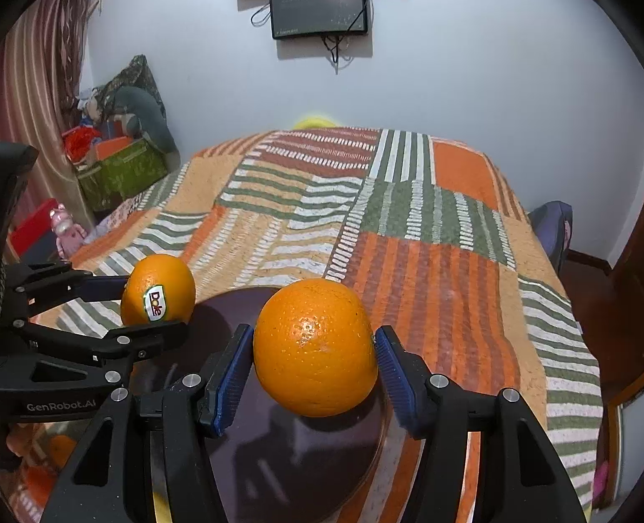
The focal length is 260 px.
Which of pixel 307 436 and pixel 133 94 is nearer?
pixel 307 436

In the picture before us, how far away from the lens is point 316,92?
3.198 ft

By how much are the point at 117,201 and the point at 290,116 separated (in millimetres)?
885

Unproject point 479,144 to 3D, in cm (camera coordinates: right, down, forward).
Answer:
(72.2, -53.8, 93.2)

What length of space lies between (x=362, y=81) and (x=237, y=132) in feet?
2.225

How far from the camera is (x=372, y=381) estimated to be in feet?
0.344

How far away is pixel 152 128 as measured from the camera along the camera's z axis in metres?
1.086

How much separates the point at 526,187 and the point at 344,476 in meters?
1.432

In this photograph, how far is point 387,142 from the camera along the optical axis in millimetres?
437

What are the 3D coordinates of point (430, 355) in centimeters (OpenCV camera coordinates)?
(8.1, 6.9, 17.1)

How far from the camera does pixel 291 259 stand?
271 millimetres

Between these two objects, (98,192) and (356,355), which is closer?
(356,355)

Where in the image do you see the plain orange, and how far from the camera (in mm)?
(314,346), 95 mm

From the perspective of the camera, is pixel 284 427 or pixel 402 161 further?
pixel 402 161

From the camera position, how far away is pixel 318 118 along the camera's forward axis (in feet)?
3.475

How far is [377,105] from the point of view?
0.959 meters

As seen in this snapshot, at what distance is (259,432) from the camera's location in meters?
0.142

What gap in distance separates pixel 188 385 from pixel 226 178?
36.8 centimetres
